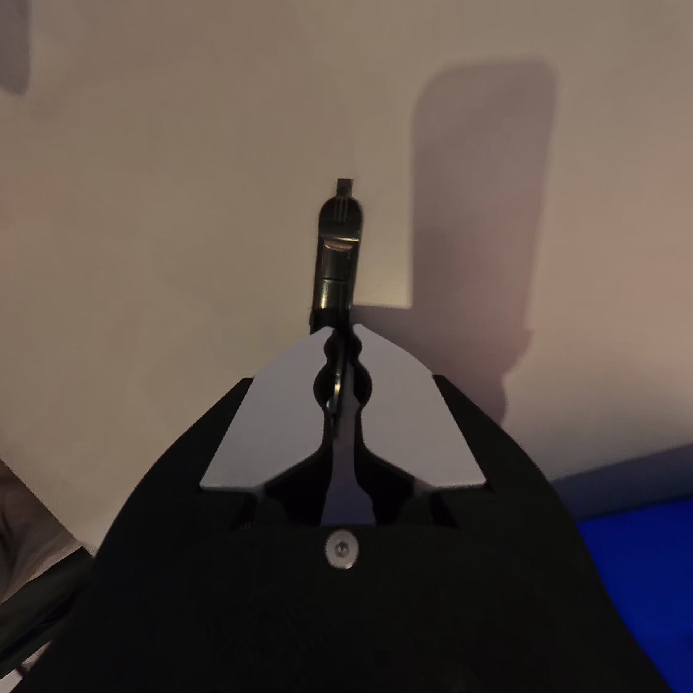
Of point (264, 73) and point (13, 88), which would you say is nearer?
point (264, 73)

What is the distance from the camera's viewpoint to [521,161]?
109mm

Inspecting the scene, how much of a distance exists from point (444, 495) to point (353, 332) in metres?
0.072

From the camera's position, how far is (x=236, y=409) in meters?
0.084

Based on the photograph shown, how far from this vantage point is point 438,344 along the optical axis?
13.8 cm

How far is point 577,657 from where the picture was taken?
39 millimetres

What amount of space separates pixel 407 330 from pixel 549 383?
6.7cm

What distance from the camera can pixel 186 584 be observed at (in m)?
0.046

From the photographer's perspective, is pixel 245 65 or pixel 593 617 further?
pixel 245 65

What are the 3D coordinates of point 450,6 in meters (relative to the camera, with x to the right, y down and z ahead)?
(0.036, -0.118, 0.101)

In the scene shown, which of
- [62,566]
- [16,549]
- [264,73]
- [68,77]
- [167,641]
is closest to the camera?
[167,641]

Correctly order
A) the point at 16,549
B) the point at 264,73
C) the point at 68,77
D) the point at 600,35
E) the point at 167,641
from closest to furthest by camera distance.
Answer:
the point at 167,641 < the point at 600,35 < the point at 264,73 < the point at 68,77 < the point at 16,549

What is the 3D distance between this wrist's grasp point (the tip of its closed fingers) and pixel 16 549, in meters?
0.543

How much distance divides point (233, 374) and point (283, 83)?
14.3 centimetres

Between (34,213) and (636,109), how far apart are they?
295 mm

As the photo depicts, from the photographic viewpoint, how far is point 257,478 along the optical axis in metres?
0.066

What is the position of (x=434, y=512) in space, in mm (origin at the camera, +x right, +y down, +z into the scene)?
(19, 35, 61)

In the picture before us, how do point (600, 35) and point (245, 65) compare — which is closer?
point (600, 35)

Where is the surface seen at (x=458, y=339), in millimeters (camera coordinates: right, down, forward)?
(52, -3, 134)

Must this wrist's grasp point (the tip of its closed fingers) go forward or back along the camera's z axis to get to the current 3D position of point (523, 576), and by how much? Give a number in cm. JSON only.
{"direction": "back", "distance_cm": 9.8}

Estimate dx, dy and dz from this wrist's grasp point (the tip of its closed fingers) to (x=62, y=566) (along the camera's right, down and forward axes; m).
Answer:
(-0.491, 0.388, 0.359)

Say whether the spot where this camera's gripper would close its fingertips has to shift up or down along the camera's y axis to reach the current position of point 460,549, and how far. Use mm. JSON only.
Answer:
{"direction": "down", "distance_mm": 41}

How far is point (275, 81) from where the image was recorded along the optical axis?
12.1 centimetres

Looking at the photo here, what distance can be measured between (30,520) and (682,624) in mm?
593

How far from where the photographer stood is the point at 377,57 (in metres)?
0.110

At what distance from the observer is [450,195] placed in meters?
0.118

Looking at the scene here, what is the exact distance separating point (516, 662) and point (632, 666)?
1.8 centimetres
